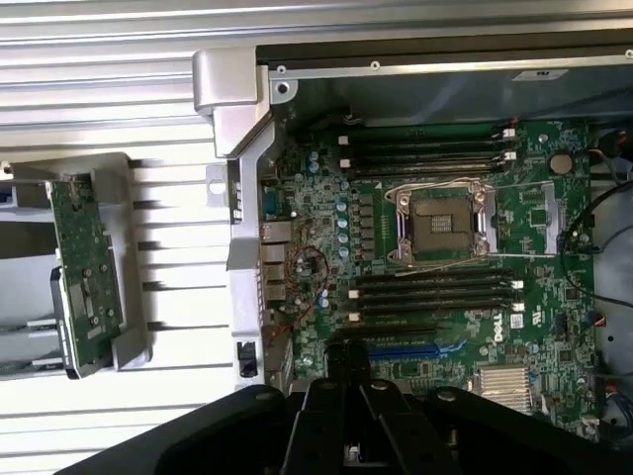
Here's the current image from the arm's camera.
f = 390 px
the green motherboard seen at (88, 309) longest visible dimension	15 cm
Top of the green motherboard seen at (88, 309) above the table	8 cm
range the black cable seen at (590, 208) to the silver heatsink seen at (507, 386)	17 cm
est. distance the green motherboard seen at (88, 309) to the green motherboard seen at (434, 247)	30 cm
